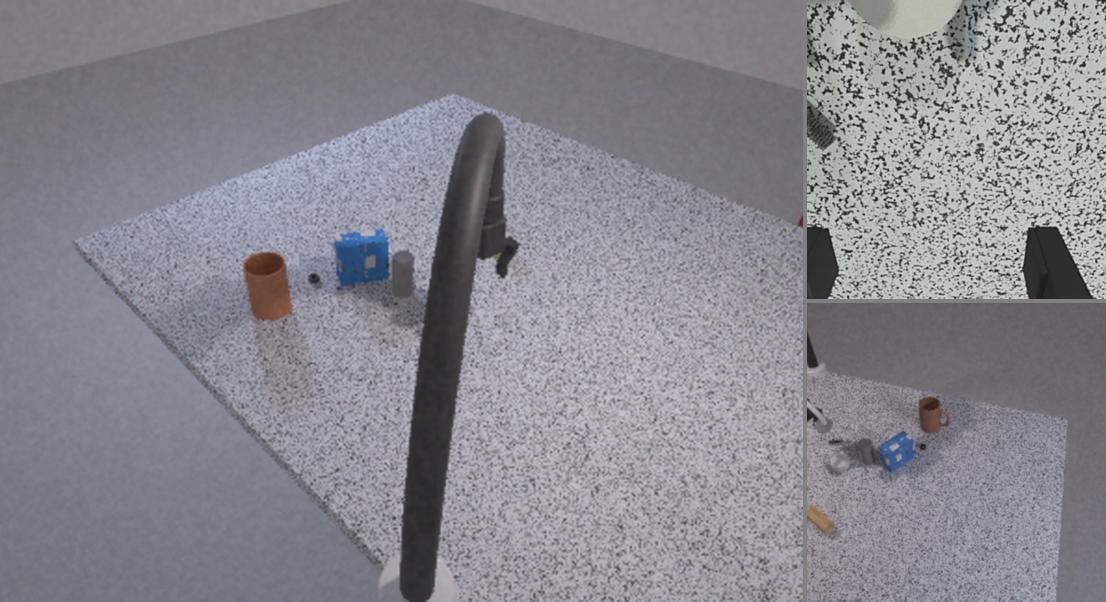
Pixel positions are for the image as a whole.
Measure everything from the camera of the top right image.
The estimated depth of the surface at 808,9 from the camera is 158 mm.
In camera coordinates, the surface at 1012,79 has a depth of 179 mm.
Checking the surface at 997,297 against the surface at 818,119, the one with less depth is the surface at 818,119.
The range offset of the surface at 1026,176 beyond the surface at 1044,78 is 33 mm.
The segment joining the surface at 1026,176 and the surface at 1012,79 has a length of 69 mm.
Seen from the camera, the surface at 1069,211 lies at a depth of 230 mm.
